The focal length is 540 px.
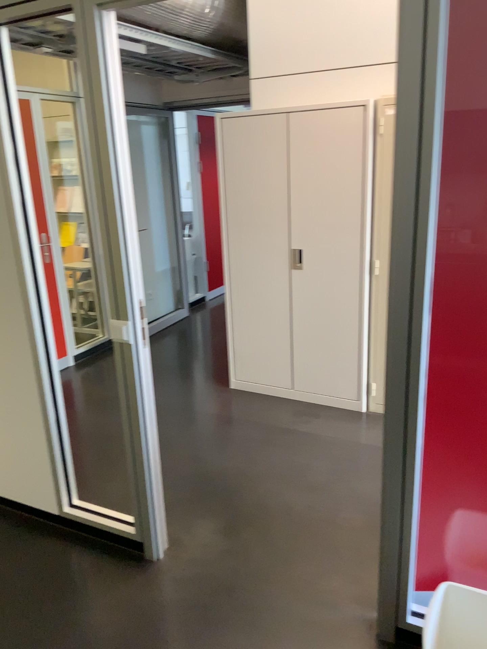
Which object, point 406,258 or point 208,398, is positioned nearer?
point 406,258

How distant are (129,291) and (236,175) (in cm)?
176

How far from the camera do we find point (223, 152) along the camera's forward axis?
11.5ft

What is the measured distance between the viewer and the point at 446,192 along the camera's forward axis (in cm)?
156

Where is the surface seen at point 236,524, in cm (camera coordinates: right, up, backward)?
(-3, -95, -246)

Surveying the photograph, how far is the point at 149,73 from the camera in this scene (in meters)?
4.48

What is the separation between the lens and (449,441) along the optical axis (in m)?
1.79

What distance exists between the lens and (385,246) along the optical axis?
3.20 m

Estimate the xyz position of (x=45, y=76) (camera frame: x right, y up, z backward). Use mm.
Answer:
(-1417, 1739, -3879)

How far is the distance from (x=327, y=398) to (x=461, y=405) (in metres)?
1.87

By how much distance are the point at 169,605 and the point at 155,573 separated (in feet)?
0.63

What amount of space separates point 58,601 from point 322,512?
3.87ft

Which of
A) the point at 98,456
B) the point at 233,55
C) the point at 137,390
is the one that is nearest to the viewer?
the point at 137,390

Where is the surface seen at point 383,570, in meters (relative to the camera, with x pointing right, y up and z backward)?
(0.46, -0.84, -1.78)

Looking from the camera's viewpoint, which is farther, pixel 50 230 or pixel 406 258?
pixel 50 230

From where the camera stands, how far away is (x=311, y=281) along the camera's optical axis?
3.43 meters

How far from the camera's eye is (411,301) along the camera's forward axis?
4.92 ft

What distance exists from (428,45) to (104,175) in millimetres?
1071

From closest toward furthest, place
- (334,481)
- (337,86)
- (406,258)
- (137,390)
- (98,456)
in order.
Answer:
(406,258), (137,390), (334,481), (98,456), (337,86)

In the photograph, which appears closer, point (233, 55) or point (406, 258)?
point (406, 258)

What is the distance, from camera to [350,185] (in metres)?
3.15

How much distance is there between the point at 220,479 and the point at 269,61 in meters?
2.75

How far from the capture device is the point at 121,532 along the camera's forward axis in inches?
93.3
